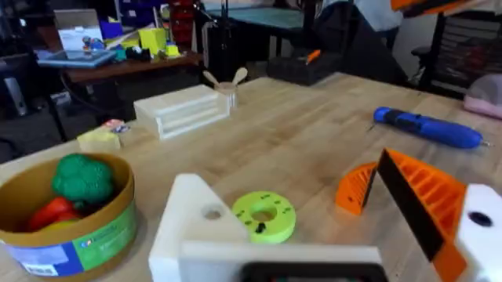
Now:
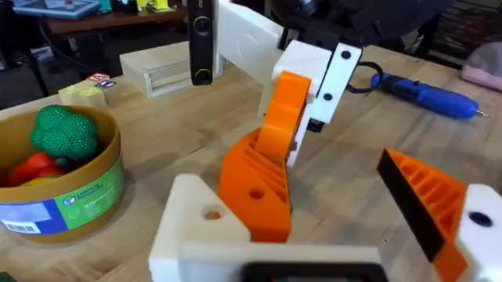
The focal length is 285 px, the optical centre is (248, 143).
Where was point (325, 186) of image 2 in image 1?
[333, 222]
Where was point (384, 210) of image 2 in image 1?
[394, 244]
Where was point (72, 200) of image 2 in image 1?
[89, 242]
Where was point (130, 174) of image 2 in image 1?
[143, 214]
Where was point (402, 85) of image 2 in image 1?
[405, 119]
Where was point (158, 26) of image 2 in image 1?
[170, 70]
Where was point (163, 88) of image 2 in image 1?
[174, 130]
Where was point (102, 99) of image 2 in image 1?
[117, 143]
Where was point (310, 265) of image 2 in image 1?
on the gripper
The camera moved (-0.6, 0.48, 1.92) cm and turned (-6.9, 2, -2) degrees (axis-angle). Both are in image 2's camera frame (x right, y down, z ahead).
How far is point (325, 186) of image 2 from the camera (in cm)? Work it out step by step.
Match in image 1: (333, 222)
Lens distortion: small
Corrected for the turn = (333, 222) rotated by (6.9, -2, 2) degrees = (318, 188)
Shift in x = 318 − 325 = -7 px, too small to triangulate
Depth by eye ≈ 40.9 cm
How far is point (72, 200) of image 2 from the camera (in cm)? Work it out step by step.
Match in image 1: (89, 242)
Lens distortion: small
Corrected for the turn = (89, 242) rotated by (6.9, -2, 2) degrees = (78, 201)
Shift in x = 78 − 72 = 6 px, too small to triangulate
Depth by eye ≈ 27.3 cm
